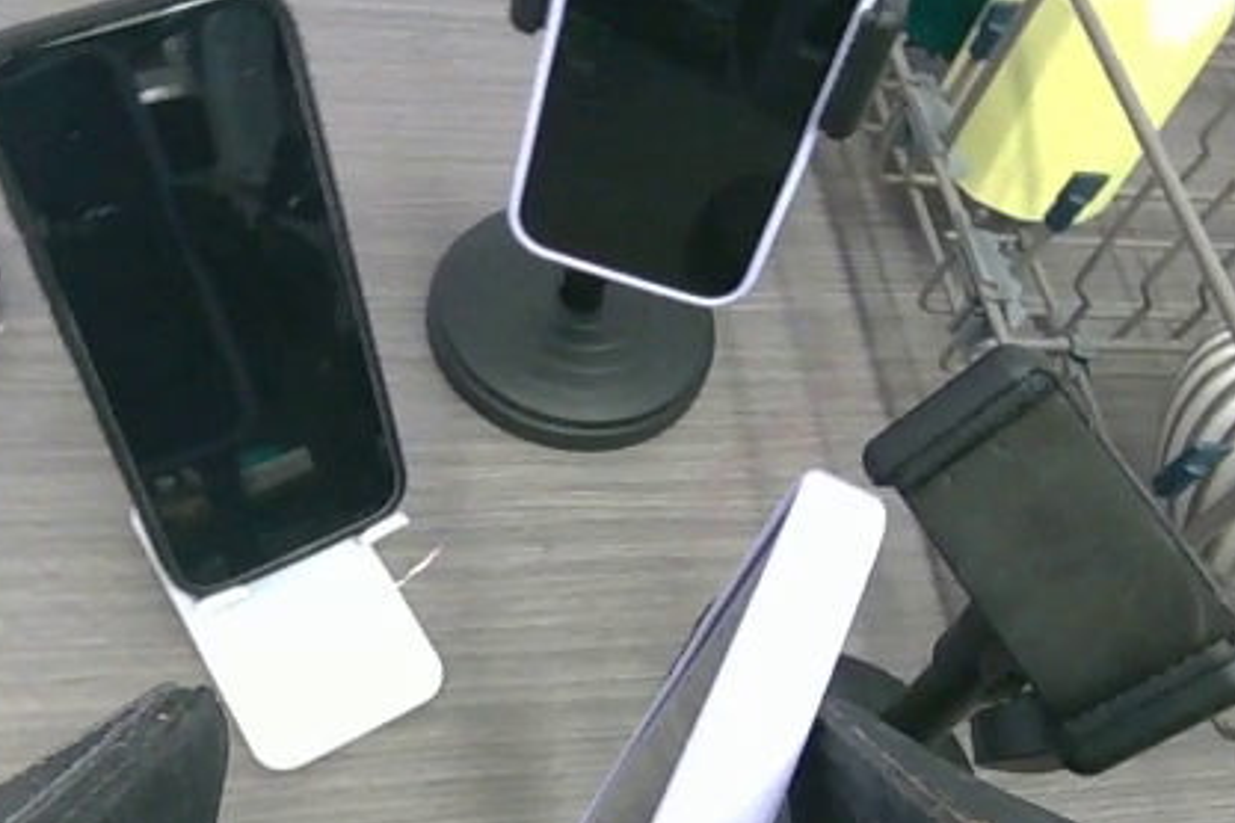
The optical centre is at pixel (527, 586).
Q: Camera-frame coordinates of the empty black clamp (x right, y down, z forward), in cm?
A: (9.6, -0.4, 20.9)
